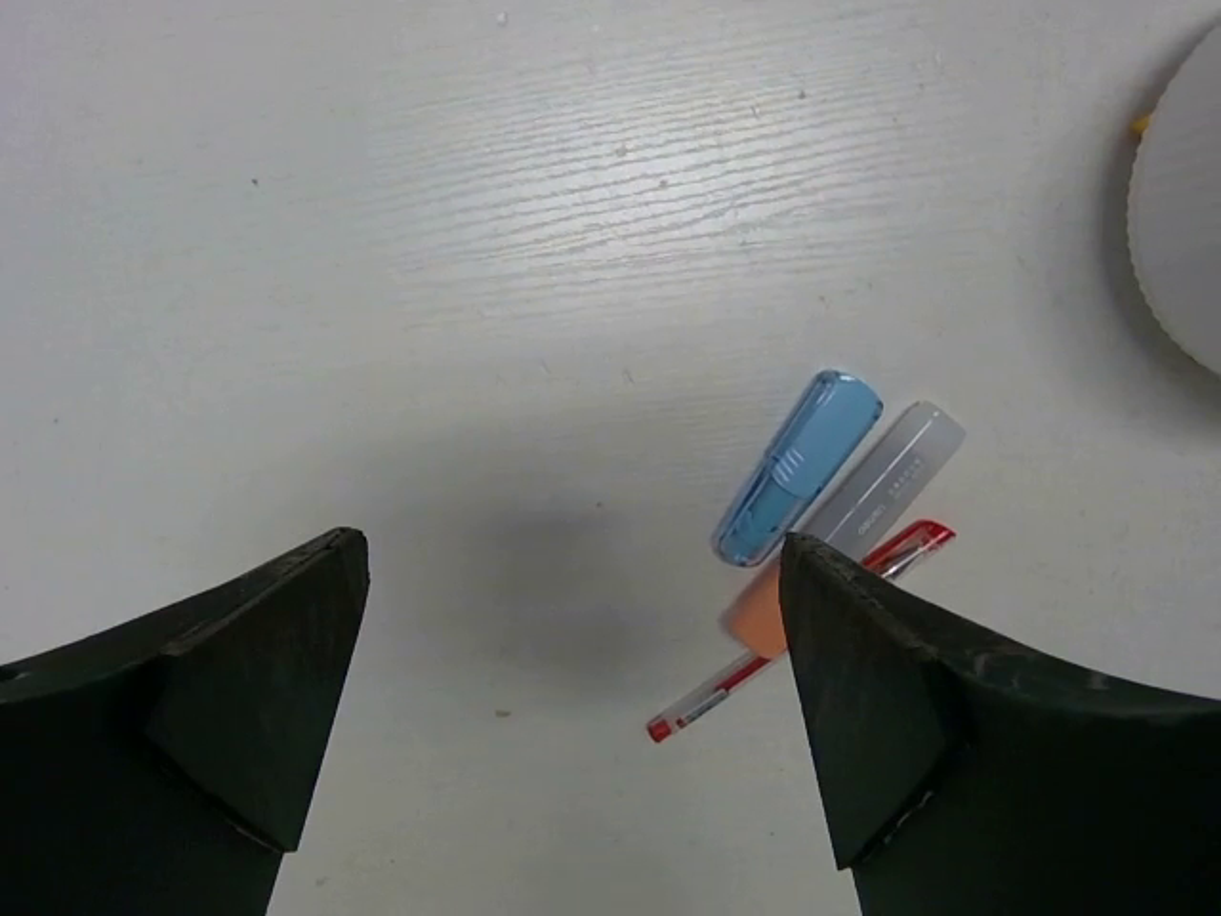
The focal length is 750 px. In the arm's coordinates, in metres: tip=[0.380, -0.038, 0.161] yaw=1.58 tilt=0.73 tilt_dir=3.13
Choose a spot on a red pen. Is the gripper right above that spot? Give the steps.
Red pen: at (716, 699)
Going straight down, the gripper lands at: (578, 446)
Gap right in the image ≈ 0.059 m
Gap up in the image ≈ -0.110 m
Image right, in the arm's axes = (cos(yaw), sin(yaw)) = (cos(1.58), sin(1.58)) = (-0.009, 1.000)
Image up, in the arm's axes = (-sin(yaw), cos(yaw)) = (-1.000, -0.009)
Move = gap right * image right + gap up * image up = 0.059 * (-0.009, 1.000) + (-0.110) * (-1.000, -0.009) = (0.109, 0.060) m
Goal = tip + move = (0.380, -0.038) + (0.109, 0.060) = (0.489, 0.022) m
Distance to move = sqrt(0.109^2 + 0.060^2) = 0.124 m
Lined up (within 0.02 m)? 0.124 >= 0.02, so no
